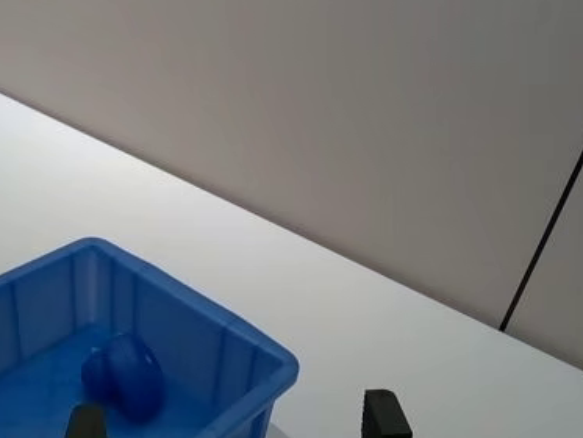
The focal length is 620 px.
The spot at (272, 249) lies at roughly 57.4 centimeters from the camera.
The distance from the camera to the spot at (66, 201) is 58.7 centimeters.
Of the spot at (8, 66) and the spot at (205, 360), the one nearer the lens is the spot at (205, 360).
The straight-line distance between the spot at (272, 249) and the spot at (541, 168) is 23.1 centimeters.
